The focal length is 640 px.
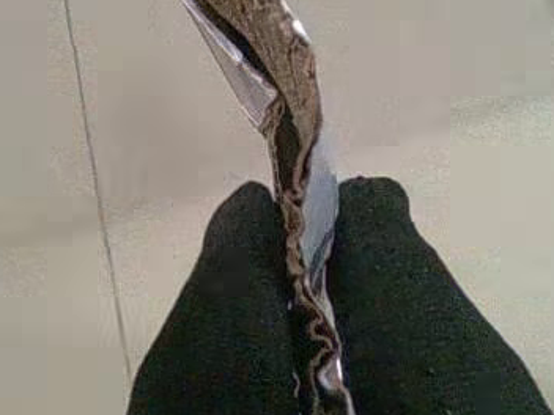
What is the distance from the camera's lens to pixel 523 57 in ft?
2.11

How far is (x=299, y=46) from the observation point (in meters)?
0.08

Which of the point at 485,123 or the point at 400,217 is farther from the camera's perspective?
the point at 485,123

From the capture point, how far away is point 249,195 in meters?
0.09

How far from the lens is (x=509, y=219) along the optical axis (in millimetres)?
606

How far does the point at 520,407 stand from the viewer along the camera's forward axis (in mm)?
62

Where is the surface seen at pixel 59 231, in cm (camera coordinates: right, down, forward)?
(-23.1, 2.6, 66.8)

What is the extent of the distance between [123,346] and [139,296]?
0.166 ft

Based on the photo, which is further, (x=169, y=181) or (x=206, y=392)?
(x=169, y=181)

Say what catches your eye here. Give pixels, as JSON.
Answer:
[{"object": "crumpled wrapper", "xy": [258, 55]}]

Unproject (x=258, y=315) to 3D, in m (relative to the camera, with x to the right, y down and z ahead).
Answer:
(-0.002, 0.011, 0.068)

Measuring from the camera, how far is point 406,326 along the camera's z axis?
6.6 centimetres

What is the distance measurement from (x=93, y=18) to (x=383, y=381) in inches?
29.05

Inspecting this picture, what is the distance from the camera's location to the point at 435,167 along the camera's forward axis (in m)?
0.62

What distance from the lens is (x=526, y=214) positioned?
1.986 feet

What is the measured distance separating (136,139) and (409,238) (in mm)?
630
